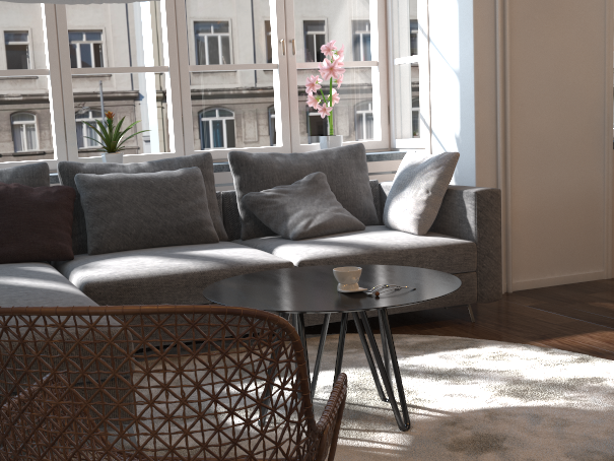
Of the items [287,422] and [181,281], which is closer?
[287,422]

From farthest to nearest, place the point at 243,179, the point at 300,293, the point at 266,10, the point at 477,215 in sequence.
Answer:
the point at 266,10
the point at 243,179
the point at 477,215
the point at 300,293

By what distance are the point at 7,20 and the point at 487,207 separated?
5700 centimetres

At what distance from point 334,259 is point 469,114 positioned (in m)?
1.45

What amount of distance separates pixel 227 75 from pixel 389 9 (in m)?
49.8

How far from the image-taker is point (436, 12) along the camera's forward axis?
5268 mm

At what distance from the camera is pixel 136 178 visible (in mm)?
4478

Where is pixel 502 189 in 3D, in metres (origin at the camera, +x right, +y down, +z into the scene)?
(1.09, -0.23, 5.08)

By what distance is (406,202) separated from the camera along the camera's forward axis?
4.59 metres

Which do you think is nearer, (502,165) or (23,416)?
(23,416)

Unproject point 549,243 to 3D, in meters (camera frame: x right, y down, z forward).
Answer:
(1.41, 0.08, 5.29)

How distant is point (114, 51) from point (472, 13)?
178 feet

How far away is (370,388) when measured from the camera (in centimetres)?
336

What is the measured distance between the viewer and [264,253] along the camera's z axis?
13.7ft

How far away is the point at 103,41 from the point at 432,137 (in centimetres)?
5423

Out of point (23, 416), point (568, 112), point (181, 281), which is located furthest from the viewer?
point (568, 112)

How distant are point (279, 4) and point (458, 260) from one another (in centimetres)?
209

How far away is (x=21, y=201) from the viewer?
4.22m

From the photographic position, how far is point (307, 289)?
2892 millimetres

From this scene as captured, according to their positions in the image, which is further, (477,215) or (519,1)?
(519,1)

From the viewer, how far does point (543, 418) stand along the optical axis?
2.95 metres

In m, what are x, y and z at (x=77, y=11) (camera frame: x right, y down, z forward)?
(-14.44, -13.75, 56.42)

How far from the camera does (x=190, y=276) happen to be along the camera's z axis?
3823 mm
